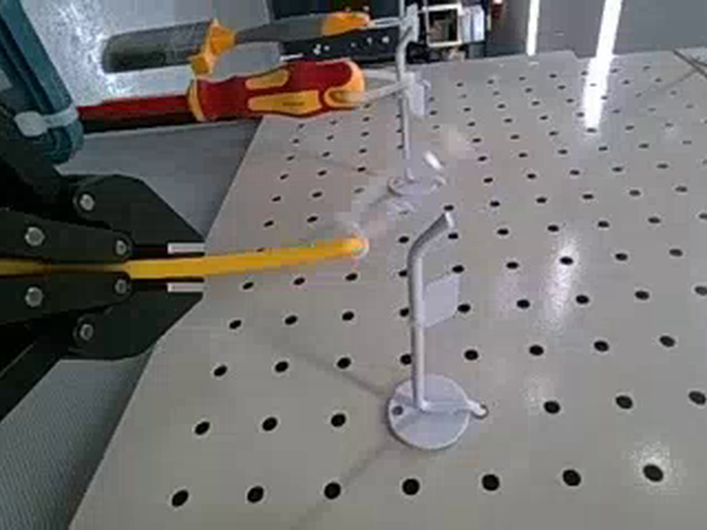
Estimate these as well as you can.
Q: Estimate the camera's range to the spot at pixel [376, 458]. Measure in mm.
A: Close to 182 millimetres.
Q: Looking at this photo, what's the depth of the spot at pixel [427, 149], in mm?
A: About 356 millimetres from the camera.
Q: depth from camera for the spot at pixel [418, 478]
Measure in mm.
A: Its depth is about 173 millimetres.
